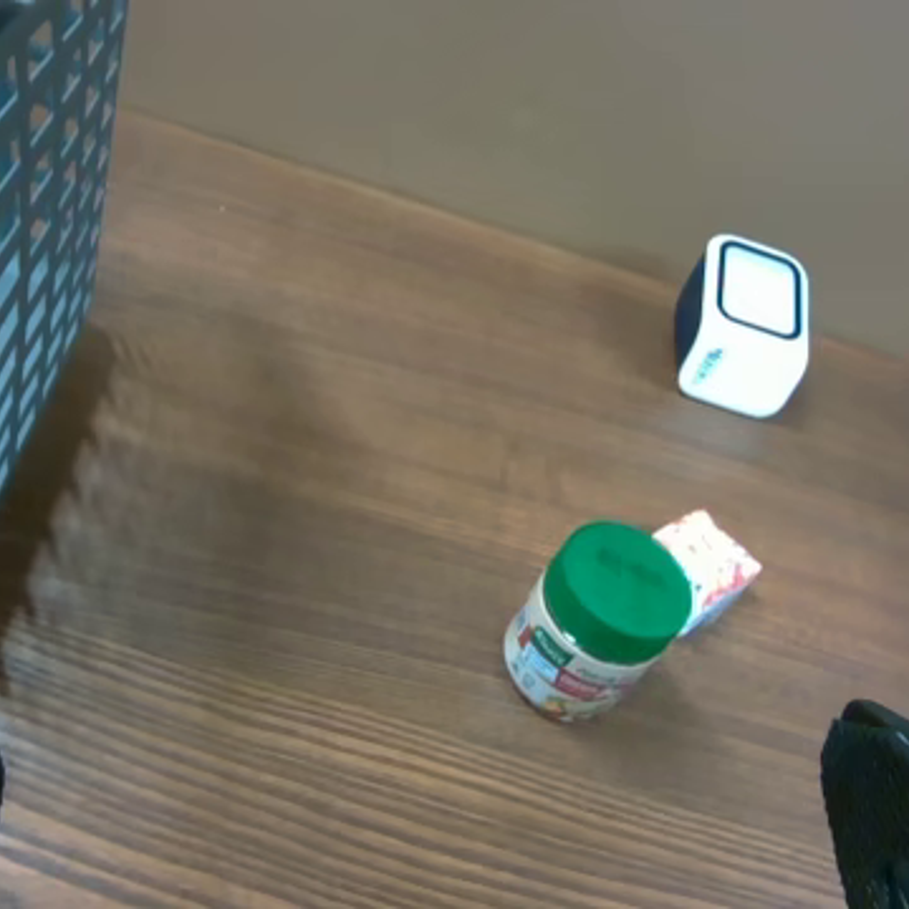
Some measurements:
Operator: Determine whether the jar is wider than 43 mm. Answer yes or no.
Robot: Yes.
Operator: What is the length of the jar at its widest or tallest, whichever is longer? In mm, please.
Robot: About 102 mm.
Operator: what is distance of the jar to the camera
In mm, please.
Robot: About 360 mm.
